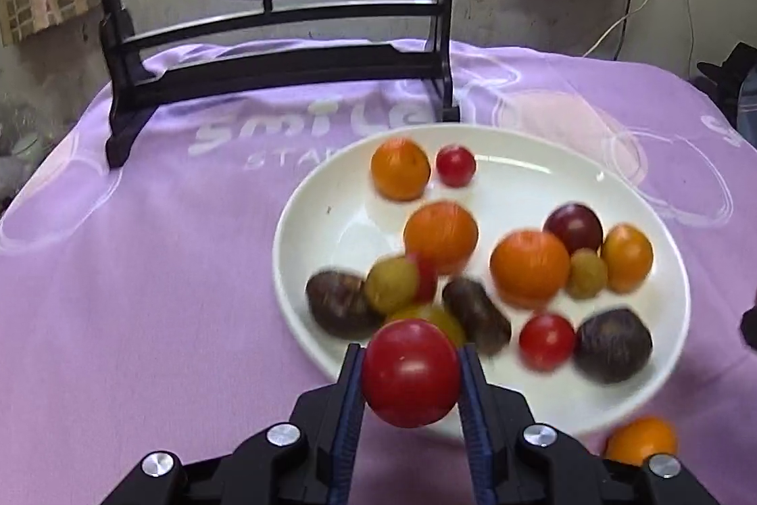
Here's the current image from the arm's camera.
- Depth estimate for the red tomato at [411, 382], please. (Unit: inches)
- 4.0 inches
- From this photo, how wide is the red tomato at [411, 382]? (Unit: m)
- 0.026 meters
